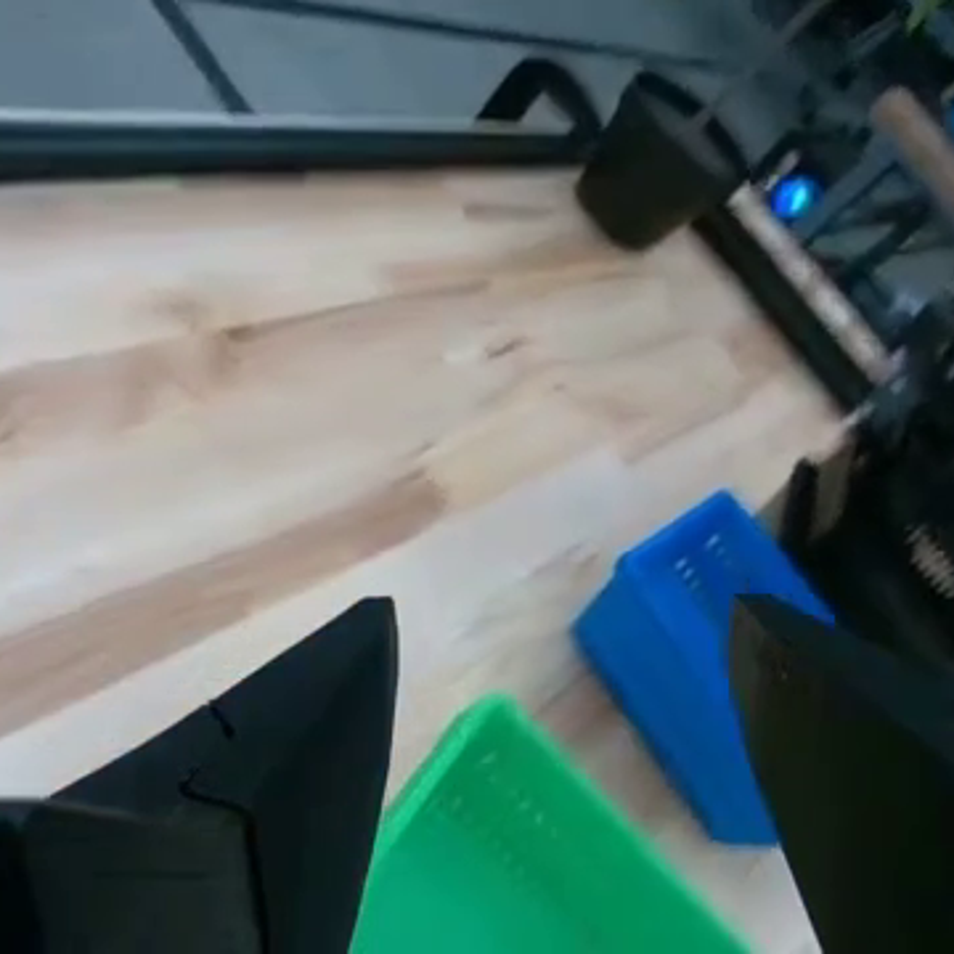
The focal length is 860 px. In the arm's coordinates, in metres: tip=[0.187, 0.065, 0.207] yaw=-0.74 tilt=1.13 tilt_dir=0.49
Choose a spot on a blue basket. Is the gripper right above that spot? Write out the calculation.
Blue basket: pixel (661, 613)
Where the gripper would land: (90, 939)
Offset right in the picture ≈ 0.188 m
Offset up in the picture ≈ 0.139 m
Picture right, in the arm's axes = (cos(yaw), sin(yaw)) = (cos(-0.74), sin(-0.74)) = (0.738, -0.674)
Picture up, in the arm's axes = (-sin(yaw), cos(yaw)) = (0.674, 0.738)
Move = offset right × picture right + offset up × picture up = 0.188 × (0.738, -0.674) + 0.139 × (0.674, 0.738) = (0.232, -0.024) m
Goal = tip + move = (0.187, 0.065) + (0.232, -0.024) = (0.419, 0.041) m
Distance to move = √(0.232² + (-0.024)²) = 0.233 m
Lined up (within 0.02 m)? 0.233 ≥ 0.02, so no
